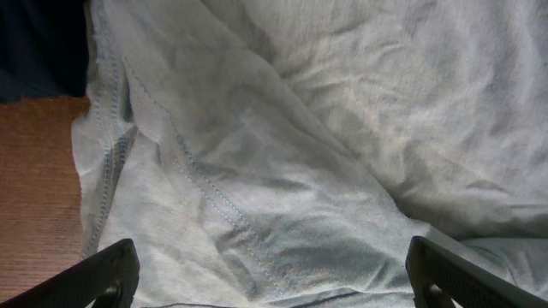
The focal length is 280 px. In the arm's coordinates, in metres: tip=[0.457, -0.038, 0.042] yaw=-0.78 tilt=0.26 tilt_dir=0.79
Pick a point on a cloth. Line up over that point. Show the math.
Cloth: pixel (289, 112)
Going straight down, the gripper lands at: (272, 213)
Error right in the image ≈ 0.007 m
Error up in the image ≈ 0.047 m
Image right, in the arm's axes = (cos(yaw), sin(yaw)) = (cos(-0.78), sin(-0.78)) = (0.711, -0.703)
Image up, in the arm's axes = (-sin(yaw), cos(yaw)) = (0.703, 0.711)
Move = error right · image right + error up · image up = 0.007 · (0.711, -0.703) + 0.047 · (0.703, 0.711) = (0.038, 0.028) m
Target = tip + move = (0.457, -0.038) + (0.038, 0.028) = (0.495, -0.010) m
Distance to move = √(0.038² + 0.028²) = 0.047 m
Already lined up (within 0.02 m)? 0.047 ≥ 0.02, so no
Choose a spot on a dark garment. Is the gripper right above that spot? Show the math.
Dark garment: pixel (44, 56)
Going straight down, the gripper lands at: (272, 213)
Error right in the image ≈ -0.084 m
Error up in the image ≈ 0.067 m
Image right, in the arm's axes = (cos(yaw), sin(yaw)) = (cos(-0.78), sin(-0.78)) = (0.711, -0.703)
Image up, in the arm's axes = (-sin(yaw), cos(yaw)) = (0.703, 0.711)
Move = error right · image right + error up · image up = -0.084 · (0.711, -0.703) + 0.067 · (0.703, 0.711) = (-0.013, 0.107) m
Target = tip + move = (0.457, -0.038) + (-0.013, 0.107) = (0.444, 0.069) m
Distance to move = √((-0.013)² + 0.107²) = 0.108 m
Lined up (within 0.02 m)? 0.108 ≥ 0.02, so no
